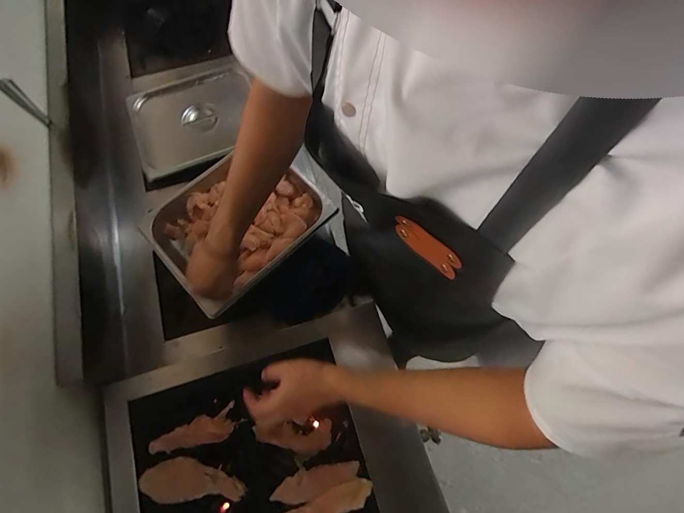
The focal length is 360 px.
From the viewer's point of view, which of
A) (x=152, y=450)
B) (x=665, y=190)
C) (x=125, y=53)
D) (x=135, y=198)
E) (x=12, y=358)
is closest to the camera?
(x=665, y=190)

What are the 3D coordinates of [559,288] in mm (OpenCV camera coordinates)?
(133, 19, 218)

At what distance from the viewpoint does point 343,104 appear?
0.272m

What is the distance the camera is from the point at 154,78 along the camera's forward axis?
90.7 cm

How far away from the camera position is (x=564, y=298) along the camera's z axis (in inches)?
8.67

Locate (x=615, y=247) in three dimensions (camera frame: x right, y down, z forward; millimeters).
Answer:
(133, -4, 173)

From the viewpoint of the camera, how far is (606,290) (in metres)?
0.189

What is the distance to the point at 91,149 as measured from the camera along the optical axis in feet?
2.632

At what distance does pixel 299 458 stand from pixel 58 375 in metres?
0.417

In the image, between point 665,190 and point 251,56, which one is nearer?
point 665,190

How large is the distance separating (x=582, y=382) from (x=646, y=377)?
0.054 meters

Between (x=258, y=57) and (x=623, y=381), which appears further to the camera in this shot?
(x=258, y=57)

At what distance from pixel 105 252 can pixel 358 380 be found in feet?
2.020

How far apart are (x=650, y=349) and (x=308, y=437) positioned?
0.530m

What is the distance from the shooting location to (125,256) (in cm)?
79.1

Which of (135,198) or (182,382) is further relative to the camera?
(135,198)

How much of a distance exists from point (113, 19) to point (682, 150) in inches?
48.84

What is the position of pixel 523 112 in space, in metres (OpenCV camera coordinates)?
(0.087, -0.069, 0.171)

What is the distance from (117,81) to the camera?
921mm

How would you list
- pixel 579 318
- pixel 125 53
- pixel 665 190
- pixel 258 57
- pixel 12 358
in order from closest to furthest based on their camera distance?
pixel 665 190 → pixel 579 318 → pixel 258 57 → pixel 12 358 → pixel 125 53

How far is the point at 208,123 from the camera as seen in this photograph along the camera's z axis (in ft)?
2.837

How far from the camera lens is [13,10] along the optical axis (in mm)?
724

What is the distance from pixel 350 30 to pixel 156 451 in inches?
26.57
